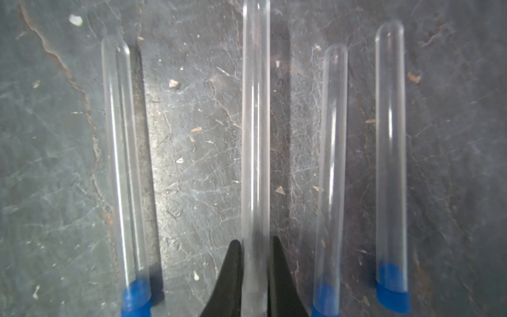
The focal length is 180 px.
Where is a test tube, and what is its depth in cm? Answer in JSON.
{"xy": [131, 249], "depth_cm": 11.3}
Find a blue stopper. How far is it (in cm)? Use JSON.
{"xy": [393, 298], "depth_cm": 10.4}
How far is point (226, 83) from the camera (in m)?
0.115
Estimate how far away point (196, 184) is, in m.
0.115
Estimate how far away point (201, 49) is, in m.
0.115
